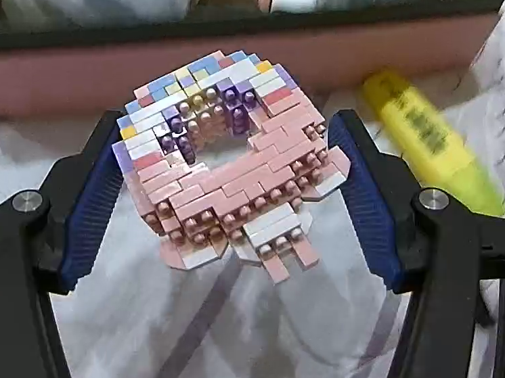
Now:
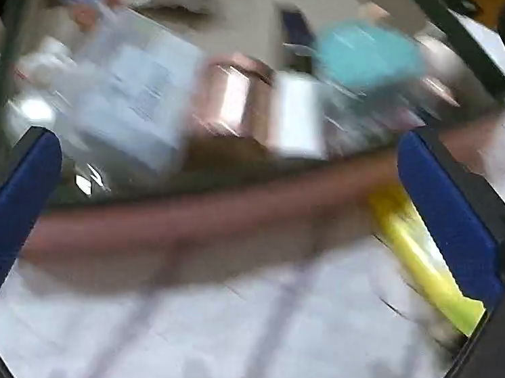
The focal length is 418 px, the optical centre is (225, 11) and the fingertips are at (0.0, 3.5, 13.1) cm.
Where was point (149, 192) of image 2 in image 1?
[149, 36]
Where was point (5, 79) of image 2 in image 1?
out of view
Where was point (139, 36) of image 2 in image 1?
out of view
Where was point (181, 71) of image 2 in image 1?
out of view
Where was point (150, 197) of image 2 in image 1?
[150, 39]
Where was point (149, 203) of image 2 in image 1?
[149, 45]
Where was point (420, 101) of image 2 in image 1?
out of view
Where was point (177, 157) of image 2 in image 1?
[177, 9]
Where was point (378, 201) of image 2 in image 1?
[373, 90]
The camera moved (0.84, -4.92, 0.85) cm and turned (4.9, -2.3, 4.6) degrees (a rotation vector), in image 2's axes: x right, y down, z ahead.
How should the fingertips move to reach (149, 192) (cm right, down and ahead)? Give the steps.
In image 1: (149, 36)
Lens distortion: too large to triangulate
Estimated depth: about 14.9 cm
Right of the camera: about -3.0 cm
Down from the camera: about 7.0 cm
From the fingertips = (right, down, depth) - fingertips = (-3.0, 7.0, 14.9) - (0.0, 3.5, 13.1) = (-3.0, 3.5, 1.8) cm
Between the fingers? no
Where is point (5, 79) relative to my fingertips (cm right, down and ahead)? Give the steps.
In image 1: out of view, so can't triangulate
Estimated depth: about 21.2 cm
Right of the camera: about -12.6 cm
Down from the camera: about 3.9 cm
From the fingertips = (right, down, depth) - fingertips = (-12.6, 3.9, 21.2) - (0.0, 3.5, 13.1) = (-12.6, 0.4, 8.1) cm
Between the fingers? no
